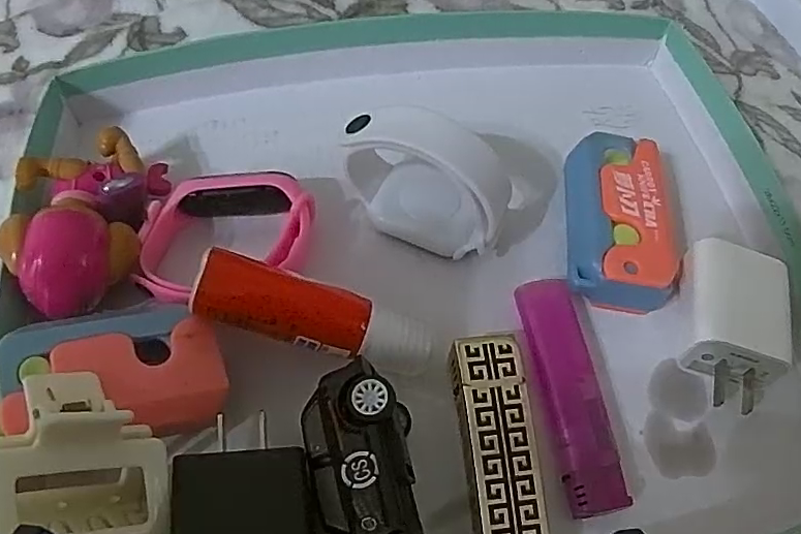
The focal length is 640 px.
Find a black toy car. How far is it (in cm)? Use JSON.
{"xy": [355, 426], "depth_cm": 17.0}
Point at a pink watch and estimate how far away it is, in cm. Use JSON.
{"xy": [251, 192], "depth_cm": 22.1}
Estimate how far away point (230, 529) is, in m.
0.163
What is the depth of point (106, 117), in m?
0.267
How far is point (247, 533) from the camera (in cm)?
16.2
